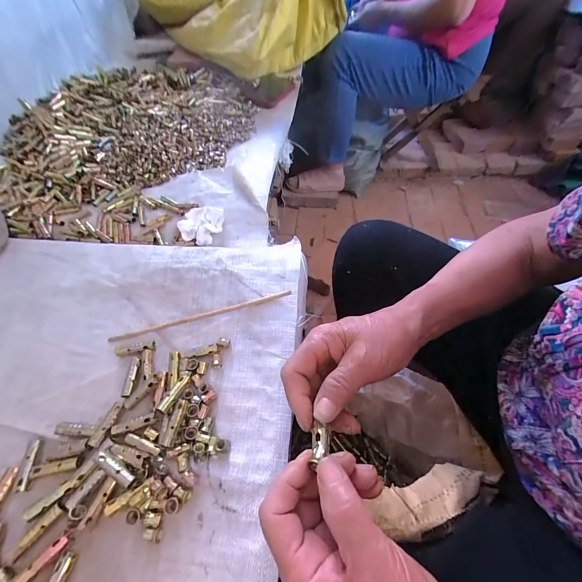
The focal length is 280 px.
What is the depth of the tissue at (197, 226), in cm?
42.6
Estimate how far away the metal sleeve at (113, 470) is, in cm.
24.2
